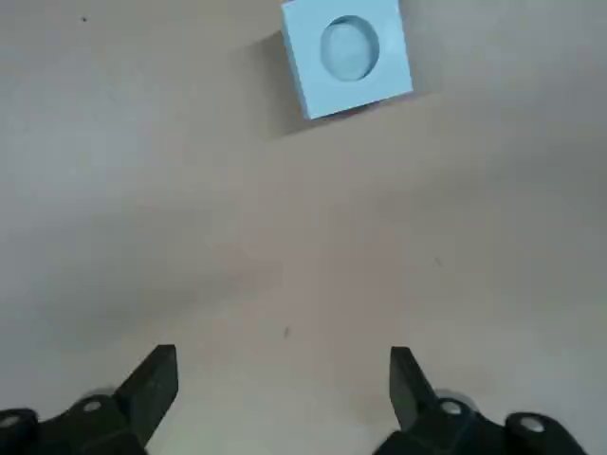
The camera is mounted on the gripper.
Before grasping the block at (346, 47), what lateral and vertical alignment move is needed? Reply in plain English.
Adjust 0.040 metres right and 0.185 metres up.
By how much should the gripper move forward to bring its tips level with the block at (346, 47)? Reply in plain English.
Roughly 0.177 metres ahead of the tips.
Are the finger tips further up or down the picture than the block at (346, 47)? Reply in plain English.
The finger tips are further down in the picture.
